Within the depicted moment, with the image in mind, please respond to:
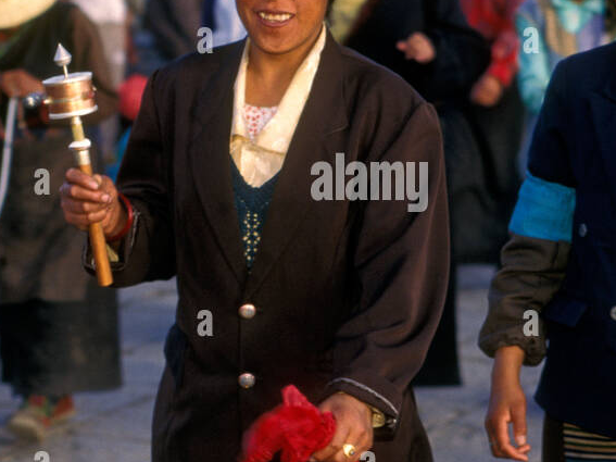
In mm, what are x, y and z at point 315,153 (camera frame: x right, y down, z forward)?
(13, -136, 3302)

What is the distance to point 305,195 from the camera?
3.29m

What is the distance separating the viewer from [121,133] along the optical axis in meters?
10.3

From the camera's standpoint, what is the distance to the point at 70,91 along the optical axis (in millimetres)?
3022

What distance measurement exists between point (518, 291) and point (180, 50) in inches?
305

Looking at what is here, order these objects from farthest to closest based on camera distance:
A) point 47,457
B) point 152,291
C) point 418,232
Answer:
point 152,291 > point 47,457 > point 418,232

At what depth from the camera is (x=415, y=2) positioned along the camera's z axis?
250 inches

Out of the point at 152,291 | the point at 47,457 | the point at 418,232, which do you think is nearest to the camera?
the point at 418,232

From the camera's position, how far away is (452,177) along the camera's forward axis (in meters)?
6.88

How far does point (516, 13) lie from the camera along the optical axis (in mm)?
7159

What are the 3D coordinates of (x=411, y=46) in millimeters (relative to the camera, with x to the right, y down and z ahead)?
(342, -612, 6216)

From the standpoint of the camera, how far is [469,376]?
7767 millimetres

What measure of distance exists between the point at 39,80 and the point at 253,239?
11.4ft

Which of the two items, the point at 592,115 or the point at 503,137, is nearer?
the point at 592,115

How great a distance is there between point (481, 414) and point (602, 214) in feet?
12.0

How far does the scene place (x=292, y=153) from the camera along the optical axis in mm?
3292

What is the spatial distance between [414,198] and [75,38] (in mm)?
3449

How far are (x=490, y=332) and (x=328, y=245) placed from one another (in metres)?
0.41

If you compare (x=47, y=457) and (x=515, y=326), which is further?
(x=47, y=457)

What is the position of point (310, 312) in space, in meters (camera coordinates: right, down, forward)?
(0.00, 0.14, 3.32)

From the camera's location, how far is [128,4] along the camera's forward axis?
14148 mm

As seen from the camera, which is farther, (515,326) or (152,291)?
(152,291)

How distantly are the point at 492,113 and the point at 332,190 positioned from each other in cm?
378
